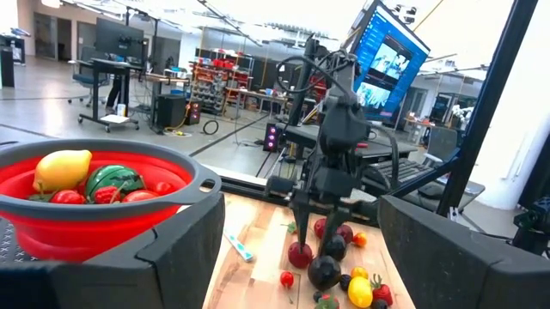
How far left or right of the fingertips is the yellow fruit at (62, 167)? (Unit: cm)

23.9 to the left

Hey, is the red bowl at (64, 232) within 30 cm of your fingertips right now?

Yep.

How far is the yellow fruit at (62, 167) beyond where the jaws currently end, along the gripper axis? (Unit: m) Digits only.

0.173

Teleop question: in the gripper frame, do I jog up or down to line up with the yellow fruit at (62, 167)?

down

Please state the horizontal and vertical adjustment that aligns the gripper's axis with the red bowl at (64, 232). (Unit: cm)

17.4 to the left; 7.1 down

